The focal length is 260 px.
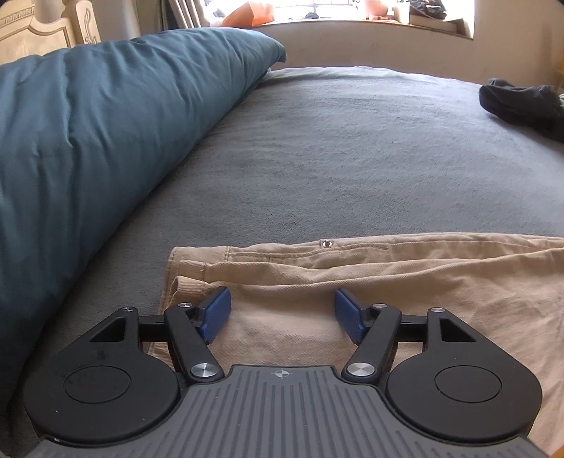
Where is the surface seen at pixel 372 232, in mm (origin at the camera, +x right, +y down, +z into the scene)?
(76, 1, 216)

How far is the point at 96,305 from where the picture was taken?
0.187m

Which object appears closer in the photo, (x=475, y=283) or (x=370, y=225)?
(x=475, y=283)

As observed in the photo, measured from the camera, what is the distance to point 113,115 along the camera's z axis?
207mm

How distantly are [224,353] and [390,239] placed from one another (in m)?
0.138

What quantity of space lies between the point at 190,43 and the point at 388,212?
417 millimetres

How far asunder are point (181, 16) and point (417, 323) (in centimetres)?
128.6

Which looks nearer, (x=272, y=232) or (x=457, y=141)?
(x=272, y=232)

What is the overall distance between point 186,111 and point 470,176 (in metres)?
0.355

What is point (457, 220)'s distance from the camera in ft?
0.692

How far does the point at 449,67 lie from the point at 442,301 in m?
1.500

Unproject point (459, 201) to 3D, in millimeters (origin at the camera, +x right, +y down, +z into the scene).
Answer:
(182, -31, 228)

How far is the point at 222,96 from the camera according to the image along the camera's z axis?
14.02 inches

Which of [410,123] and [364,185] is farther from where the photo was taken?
[410,123]

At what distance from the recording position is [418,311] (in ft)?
0.456

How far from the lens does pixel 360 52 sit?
1.079 m

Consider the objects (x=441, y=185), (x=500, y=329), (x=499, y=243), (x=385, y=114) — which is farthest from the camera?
(x=385, y=114)

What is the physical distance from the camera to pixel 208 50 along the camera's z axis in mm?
355

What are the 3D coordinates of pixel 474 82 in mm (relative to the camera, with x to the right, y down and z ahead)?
(1073, -837, 1012)

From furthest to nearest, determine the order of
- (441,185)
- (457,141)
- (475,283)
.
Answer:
(457,141)
(441,185)
(475,283)

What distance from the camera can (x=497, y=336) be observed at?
0.121 metres

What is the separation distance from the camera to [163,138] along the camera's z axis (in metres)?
0.259

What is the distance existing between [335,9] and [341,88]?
1551 mm
